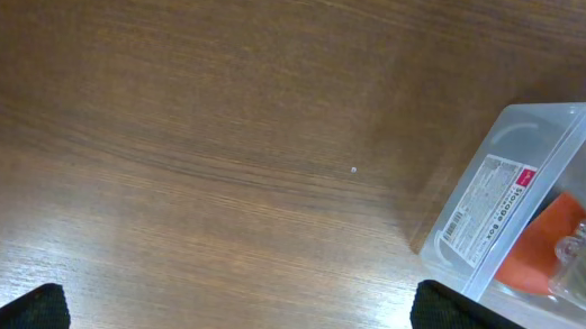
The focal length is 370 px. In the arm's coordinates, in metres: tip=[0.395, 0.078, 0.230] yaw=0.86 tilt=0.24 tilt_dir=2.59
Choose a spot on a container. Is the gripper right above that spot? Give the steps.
Container: pixel (538, 156)
Going straight down, the gripper lands at: (252, 152)
Gap right in the picture ≈ 0.196 m
Gap up in the picture ≈ 0.013 m
Picture right, in the arm's axes = (cos(yaw), sin(yaw)) = (cos(0.86), sin(0.86)) = (0.652, 0.758)
Picture up, in the arm's axes = (-sin(yaw), cos(yaw)) = (-0.758, 0.652)
Move = gap right * picture right + gap up * picture up = 0.196 * (0.652, 0.758) + 0.013 * (-0.758, 0.652) = (0.118, 0.157) m
Target = tip + move = (0.395, 0.078) + (0.118, 0.157) = (0.513, 0.235) m
Length of the move = sqrt(0.118^2 + 0.157^2) = 0.196 m
Lined up (within 0.02 m)? 0.196 >= 0.02, so no
